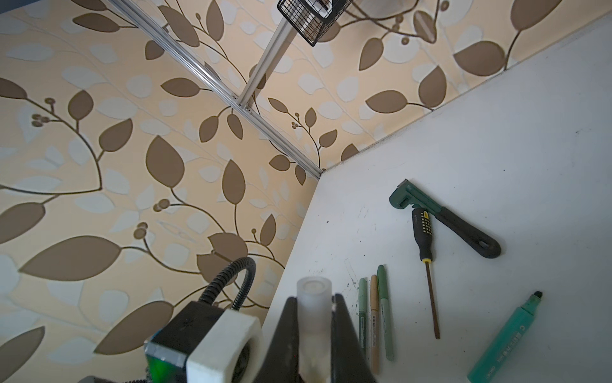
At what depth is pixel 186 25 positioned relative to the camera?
67.1 centimetres

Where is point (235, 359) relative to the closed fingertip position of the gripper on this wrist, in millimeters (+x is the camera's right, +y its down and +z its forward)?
(-34, 22, 2)

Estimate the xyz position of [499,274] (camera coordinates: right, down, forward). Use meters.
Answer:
(0.234, 0.105, 0.271)

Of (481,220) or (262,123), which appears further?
(262,123)

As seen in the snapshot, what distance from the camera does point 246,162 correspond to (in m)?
0.800

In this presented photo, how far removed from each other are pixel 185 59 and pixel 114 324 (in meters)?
0.750

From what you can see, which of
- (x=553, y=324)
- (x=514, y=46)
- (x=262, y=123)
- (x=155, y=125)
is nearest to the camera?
(x=553, y=324)

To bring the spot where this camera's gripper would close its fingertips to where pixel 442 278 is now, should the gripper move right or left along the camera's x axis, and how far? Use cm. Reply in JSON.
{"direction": "right", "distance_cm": 19.3}

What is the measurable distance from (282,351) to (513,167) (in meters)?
0.421

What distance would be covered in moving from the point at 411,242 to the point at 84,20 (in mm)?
1015

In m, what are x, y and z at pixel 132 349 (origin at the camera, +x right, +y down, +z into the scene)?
(-0.427, 0.358, 0.504)

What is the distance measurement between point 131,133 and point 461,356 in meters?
0.850

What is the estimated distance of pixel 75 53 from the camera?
582mm

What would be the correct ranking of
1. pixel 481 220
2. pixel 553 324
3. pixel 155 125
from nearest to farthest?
pixel 553 324 < pixel 481 220 < pixel 155 125

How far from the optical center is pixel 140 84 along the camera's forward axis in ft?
2.157

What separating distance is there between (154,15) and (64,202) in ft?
1.905

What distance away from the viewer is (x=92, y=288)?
49.2 centimetres

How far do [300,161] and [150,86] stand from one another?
559mm

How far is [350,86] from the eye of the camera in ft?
2.058

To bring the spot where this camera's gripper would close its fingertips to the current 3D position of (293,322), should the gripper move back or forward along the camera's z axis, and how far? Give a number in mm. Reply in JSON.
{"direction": "back", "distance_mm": 19}

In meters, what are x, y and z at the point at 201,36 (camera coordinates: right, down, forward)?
(-0.356, -0.444, 0.679)

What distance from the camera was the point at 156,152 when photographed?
0.637 meters

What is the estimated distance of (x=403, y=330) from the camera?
32.0 centimetres

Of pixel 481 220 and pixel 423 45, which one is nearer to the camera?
pixel 481 220

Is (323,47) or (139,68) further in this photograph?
(139,68)

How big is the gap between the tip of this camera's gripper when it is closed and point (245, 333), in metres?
0.038

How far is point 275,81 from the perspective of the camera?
70.7cm
